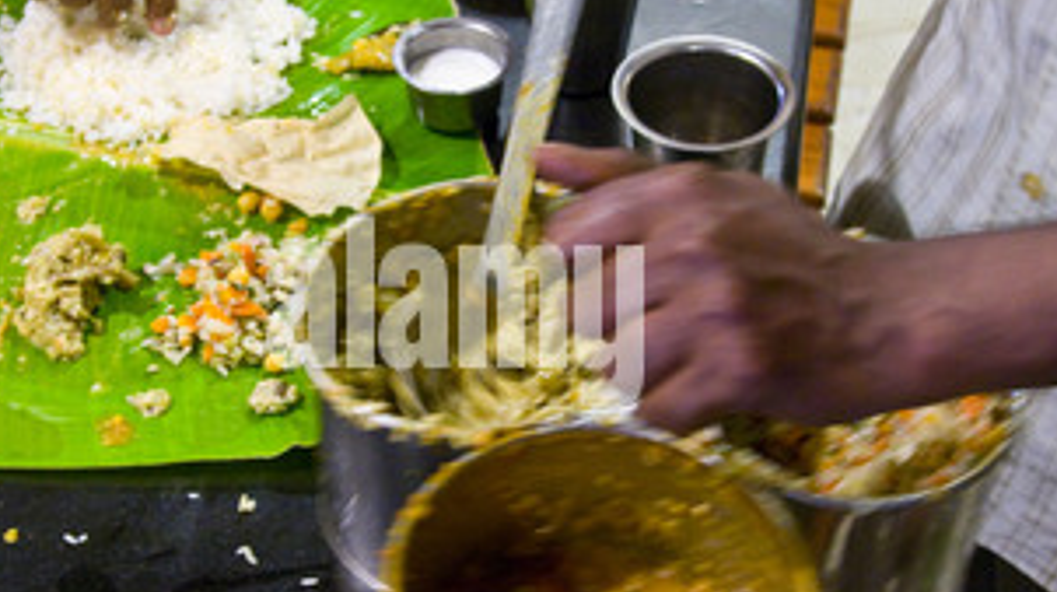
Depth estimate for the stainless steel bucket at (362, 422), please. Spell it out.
sixty-one centimetres
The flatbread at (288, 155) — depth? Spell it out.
eighty-six centimetres
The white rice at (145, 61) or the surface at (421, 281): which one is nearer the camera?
the surface at (421, 281)
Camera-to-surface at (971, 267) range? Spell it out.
fifty-eight centimetres
